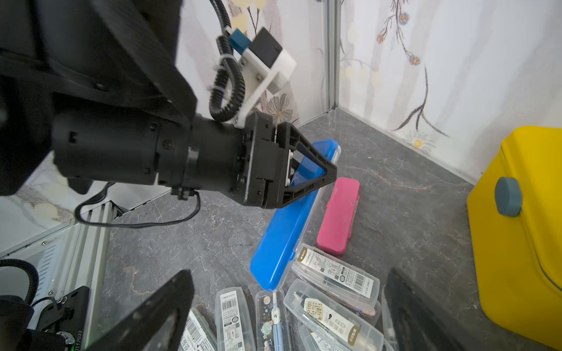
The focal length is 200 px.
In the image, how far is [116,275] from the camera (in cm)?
39.8

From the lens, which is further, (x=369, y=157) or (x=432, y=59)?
(x=369, y=157)

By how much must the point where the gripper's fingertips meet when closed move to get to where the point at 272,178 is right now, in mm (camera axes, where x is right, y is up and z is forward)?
(-10, 45, 61)

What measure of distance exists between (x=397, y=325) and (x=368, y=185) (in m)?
0.388

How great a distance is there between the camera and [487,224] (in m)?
0.298

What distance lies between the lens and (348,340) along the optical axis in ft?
0.762

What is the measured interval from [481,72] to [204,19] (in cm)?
55.2

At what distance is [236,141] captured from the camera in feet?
0.529

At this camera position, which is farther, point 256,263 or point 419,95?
point 419,95

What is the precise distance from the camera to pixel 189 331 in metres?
0.293

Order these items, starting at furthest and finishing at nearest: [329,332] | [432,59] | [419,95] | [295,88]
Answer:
1. [295,88]
2. [419,95]
3. [432,59]
4. [329,332]

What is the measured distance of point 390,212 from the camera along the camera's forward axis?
393 mm

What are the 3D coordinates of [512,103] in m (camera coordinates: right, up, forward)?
(0.379, 0.104, 0.328)

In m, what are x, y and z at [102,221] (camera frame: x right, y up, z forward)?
(-0.462, -0.122, 0.499)

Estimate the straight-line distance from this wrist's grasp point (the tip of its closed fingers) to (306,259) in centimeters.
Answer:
23.7

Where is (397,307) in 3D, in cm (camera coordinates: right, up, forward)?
(4.9, -5.5, 8.5)

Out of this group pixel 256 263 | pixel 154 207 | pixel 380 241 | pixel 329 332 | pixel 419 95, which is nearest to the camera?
pixel 256 263

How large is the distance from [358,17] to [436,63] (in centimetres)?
22.7

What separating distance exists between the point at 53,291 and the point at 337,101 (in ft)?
2.782

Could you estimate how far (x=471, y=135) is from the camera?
39.5cm

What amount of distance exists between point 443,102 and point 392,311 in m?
0.476

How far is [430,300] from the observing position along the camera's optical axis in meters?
0.073

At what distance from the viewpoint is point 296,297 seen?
283 millimetres

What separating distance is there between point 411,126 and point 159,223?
2.132 feet

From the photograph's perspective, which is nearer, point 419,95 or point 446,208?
point 446,208

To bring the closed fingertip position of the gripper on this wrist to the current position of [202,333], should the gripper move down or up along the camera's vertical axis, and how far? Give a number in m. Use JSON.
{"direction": "down", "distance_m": 0.171}

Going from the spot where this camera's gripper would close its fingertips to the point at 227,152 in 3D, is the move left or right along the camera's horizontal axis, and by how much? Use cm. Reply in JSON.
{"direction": "left", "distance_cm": 4.5}
